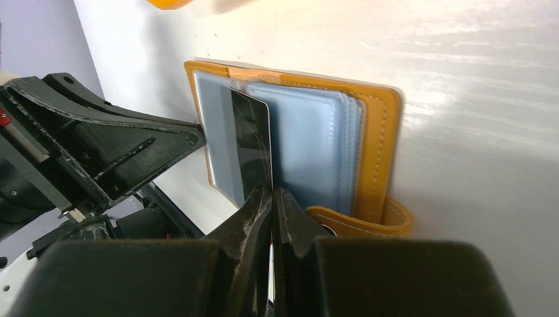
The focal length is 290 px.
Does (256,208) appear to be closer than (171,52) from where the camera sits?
Yes

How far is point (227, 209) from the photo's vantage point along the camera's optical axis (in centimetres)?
25.0

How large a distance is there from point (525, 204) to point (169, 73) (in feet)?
0.833

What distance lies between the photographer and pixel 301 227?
8.9cm

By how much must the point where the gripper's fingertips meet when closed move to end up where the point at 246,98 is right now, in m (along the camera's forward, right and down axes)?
(0.001, -0.014, -0.049)

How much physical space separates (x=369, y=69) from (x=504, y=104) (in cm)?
4.2

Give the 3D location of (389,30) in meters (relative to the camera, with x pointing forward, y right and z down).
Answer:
(0.092, 0.037, -0.041)

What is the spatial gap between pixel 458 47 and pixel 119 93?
0.471 meters

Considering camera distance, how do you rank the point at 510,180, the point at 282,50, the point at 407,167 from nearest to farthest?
the point at 510,180 → the point at 407,167 → the point at 282,50

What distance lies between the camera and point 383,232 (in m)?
0.107

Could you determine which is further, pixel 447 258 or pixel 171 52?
pixel 171 52

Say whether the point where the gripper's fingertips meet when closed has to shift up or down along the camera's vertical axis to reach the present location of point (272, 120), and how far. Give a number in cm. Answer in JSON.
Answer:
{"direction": "up", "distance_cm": 3.7}

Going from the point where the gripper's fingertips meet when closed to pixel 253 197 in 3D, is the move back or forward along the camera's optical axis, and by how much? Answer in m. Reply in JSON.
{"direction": "back", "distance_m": 0.025}

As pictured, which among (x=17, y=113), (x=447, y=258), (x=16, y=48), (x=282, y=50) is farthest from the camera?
(x=16, y=48)

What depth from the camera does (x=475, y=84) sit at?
79 millimetres

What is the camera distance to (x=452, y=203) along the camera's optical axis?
94 mm

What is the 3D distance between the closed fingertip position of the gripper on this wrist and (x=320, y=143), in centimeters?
4.2

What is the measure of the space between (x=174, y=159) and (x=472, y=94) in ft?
0.625

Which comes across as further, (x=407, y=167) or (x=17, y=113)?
(x=17, y=113)

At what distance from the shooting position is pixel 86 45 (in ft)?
1.761

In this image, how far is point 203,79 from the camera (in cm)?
18.8

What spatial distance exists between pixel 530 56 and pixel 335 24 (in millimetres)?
61

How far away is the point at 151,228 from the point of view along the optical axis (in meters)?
0.399

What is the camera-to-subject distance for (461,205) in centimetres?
9.2

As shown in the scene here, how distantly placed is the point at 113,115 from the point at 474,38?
0.700ft

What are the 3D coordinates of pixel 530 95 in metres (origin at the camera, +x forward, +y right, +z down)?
(0.070, 0.063, -0.015)

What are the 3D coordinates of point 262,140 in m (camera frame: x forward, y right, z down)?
(0.149, -0.008, -0.009)
